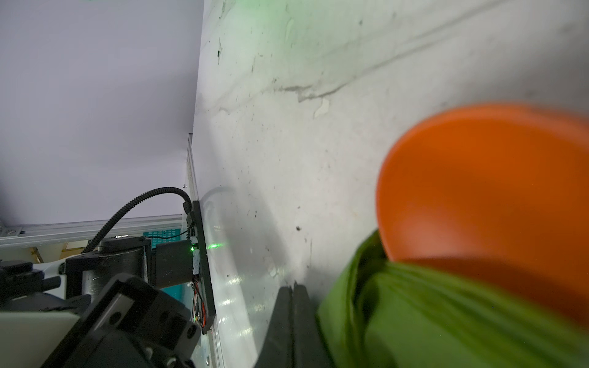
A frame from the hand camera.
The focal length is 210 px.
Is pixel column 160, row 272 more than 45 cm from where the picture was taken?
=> No.
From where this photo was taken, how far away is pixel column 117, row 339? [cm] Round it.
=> 10 cm.
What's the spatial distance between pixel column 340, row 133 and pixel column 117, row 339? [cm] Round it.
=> 13 cm.
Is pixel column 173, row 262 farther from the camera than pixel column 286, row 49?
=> Yes.
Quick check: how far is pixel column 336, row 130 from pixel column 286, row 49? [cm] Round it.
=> 6 cm.
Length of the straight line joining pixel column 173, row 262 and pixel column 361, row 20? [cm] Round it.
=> 34 cm.
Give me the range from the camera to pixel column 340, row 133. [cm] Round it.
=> 8 cm.
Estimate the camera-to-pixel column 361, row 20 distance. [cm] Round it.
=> 7 cm.
